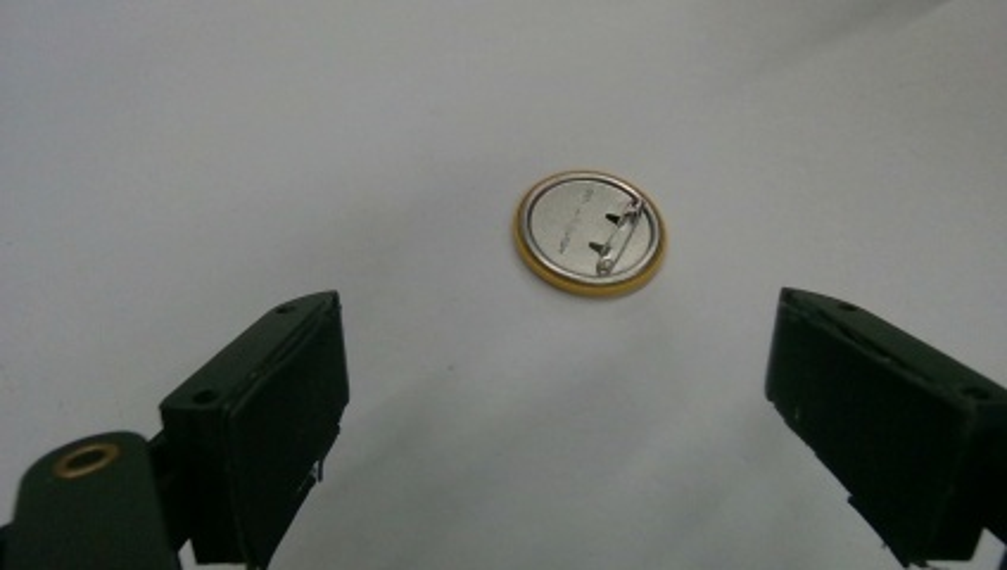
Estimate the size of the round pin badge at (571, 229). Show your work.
True size ≈ 4.3 cm
Opposite edges: (517, 219), (663, 248)
Size in the image = √((663 - 517)² + (248 - 219)²) = 149 px
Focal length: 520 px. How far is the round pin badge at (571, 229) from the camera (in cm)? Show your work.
Depth = focal length · true size / size in the image = 520 · 4.3 / 149 = 15.0 cm
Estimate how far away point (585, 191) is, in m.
0.161
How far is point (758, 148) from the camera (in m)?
0.176
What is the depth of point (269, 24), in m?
0.207
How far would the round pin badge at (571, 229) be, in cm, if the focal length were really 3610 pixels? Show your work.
Depth = focal length · true size / size in the image = 3610 · 4.3 / 149 = 104.2 cm
